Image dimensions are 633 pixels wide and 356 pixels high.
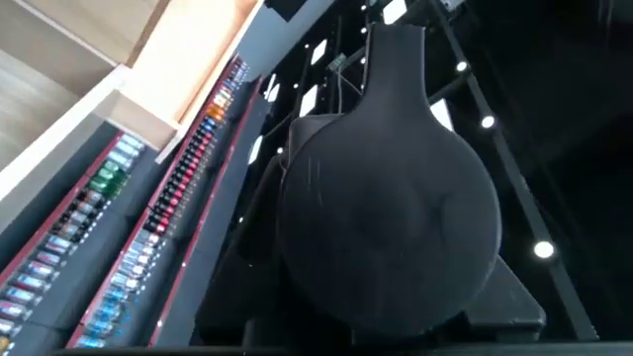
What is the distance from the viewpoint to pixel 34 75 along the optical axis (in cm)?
69.1
